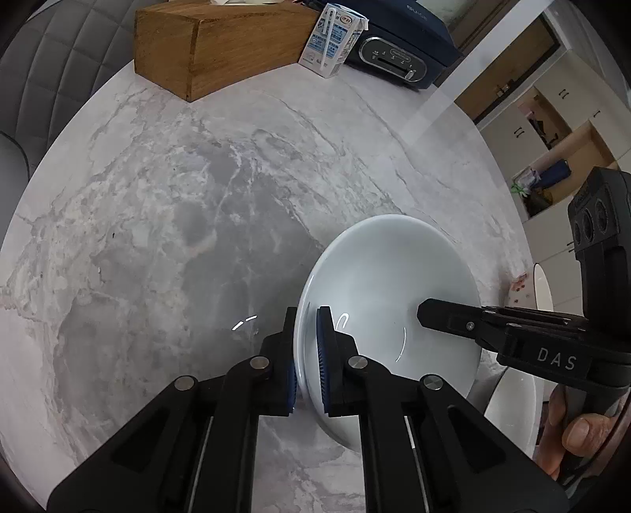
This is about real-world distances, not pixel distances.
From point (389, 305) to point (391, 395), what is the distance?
0.097m

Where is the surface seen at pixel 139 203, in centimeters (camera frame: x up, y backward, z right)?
(3.5, -13.8, -11.7)

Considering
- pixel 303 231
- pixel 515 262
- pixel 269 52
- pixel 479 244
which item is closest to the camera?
pixel 303 231

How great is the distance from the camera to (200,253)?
144mm

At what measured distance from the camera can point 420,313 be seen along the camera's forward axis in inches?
5.77

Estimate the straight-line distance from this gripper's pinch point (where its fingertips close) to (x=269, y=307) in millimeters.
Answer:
29

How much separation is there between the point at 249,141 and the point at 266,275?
0.390ft

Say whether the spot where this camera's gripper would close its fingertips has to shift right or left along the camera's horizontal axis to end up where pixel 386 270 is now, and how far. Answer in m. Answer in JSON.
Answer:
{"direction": "right", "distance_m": 0.048}

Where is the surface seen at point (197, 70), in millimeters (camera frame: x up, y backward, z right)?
(164, -156, -99)

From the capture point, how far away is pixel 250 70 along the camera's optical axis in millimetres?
219

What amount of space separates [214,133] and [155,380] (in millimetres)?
192

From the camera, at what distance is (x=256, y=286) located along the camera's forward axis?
149 mm

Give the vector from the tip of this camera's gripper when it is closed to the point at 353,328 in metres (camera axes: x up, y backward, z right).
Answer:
(-0.012, -0.015, 0.029)

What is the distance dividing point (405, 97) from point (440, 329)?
43.6 centimetres

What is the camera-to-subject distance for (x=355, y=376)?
72 mm

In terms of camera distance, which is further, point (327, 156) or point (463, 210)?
point (463, 210)

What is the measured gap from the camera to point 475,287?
0.130 metres

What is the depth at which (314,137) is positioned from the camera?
221mm

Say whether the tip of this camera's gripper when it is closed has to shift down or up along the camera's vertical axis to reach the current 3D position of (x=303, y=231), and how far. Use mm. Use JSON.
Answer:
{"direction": "up", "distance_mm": 50}

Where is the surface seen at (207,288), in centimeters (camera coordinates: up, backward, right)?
(-2.1, -13.7, -6.1)

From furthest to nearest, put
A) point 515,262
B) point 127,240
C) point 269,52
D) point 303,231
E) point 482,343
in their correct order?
point 515,262, point 269,52, point 303,231, point 127,240, point 482,343

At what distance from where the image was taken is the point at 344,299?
0.140 metres

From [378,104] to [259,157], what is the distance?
239 mm

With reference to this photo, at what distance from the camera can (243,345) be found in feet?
0.437

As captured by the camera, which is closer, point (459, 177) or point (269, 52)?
point (269, 52)

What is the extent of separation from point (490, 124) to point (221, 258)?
11.081 ft
